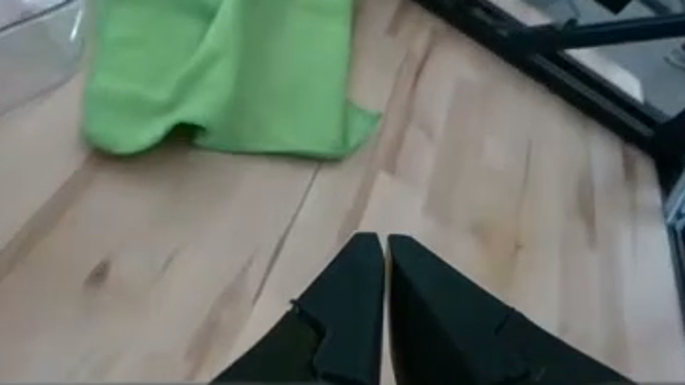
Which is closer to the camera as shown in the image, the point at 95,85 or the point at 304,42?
the point at 95,85

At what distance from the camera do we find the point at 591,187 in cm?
62.6

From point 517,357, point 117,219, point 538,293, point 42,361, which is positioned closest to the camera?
point 517,357

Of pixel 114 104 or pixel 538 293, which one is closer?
pixel 114 104

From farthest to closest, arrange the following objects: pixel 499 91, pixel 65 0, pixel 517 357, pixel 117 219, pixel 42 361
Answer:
pixel 499 91, pixel 65 0, pixel 117 219, pixel 42 361, pixel 517 357

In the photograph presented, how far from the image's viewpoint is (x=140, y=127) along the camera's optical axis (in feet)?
1.268

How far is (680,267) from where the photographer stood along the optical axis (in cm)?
61.9

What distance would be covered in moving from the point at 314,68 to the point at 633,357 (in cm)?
34.9

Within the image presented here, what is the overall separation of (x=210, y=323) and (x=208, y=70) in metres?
0.177

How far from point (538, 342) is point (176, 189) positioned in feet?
1.113

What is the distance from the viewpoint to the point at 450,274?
0.088 meters

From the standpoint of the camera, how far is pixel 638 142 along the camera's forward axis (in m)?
0.726

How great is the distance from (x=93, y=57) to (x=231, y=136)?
10.9cm

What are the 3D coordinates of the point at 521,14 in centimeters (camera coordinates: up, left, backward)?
(23.0, -23.0, -77.5)

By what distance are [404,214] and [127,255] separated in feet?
0.700

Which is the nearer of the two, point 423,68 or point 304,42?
point 304,42

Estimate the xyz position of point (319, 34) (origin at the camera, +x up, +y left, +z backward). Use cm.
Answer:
(14.2, 2.1, -53.9)

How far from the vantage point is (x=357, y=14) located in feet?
1.996

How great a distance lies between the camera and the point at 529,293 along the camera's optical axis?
19.19 inches

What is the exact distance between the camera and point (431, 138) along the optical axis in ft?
1.786

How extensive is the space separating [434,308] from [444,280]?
10 mm

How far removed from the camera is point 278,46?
50.3cm

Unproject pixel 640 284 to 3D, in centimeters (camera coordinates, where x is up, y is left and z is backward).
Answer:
(-8.3, -27.2, -56.9)
